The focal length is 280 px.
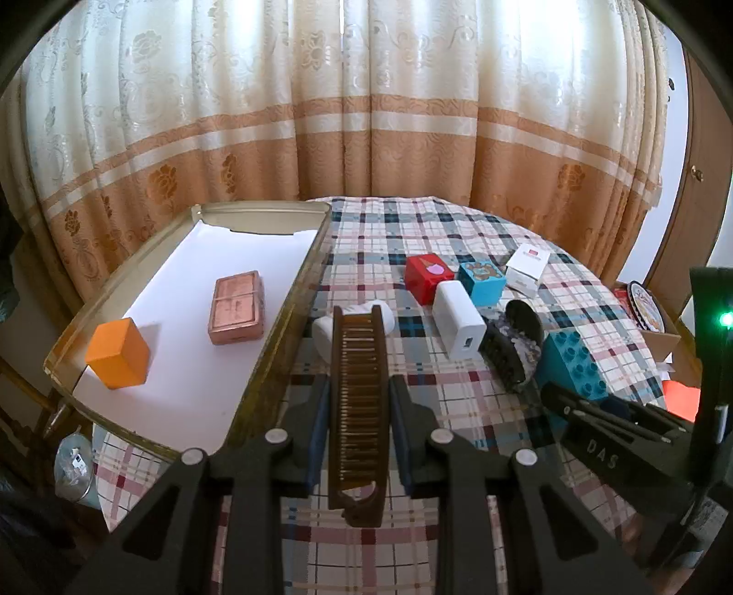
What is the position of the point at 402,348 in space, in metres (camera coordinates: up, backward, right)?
(-0.028, -0.217, 0.035)

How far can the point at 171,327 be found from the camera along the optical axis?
208 mm

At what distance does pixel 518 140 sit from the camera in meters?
0.448

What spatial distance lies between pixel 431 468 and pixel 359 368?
5.3 cm

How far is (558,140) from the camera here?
1.327 ft

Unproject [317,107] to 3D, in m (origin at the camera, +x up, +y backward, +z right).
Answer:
(0.353, -0.382, -0.070)

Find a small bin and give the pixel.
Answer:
[75,467]

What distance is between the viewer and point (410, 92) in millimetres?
355

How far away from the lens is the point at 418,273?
0.243 meters

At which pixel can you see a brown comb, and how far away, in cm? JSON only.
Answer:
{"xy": [358, 402], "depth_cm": 10.4}

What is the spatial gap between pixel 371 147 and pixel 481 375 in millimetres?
415

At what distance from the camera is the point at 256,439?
2.93 inches

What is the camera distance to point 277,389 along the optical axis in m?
0.167

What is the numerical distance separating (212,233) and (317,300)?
0.188m

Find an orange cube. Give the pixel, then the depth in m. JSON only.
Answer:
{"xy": [119, 354], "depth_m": 0.138}

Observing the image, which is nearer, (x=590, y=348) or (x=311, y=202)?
(x=590, y=348)

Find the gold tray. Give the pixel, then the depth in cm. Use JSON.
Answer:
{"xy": [292, 293], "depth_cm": 18.2}

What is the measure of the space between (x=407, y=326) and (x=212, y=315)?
6.32 inches

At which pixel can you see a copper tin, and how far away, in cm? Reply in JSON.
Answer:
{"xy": [236, 306], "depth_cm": 20.8}

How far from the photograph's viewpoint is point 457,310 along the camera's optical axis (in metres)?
0.193

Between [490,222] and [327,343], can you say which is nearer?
[327,343]

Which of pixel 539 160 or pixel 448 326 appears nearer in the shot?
pixel 448 326
